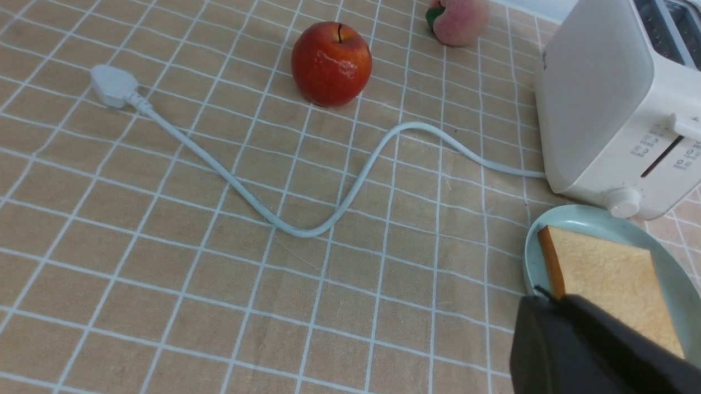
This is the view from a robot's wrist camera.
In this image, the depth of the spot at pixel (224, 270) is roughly 15 in.
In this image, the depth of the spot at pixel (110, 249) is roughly 15 in.
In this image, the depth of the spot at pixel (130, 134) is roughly 17 in.
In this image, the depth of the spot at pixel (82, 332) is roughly 13 in.
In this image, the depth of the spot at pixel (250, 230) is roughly 16 in.
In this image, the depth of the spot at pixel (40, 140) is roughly 16 in.
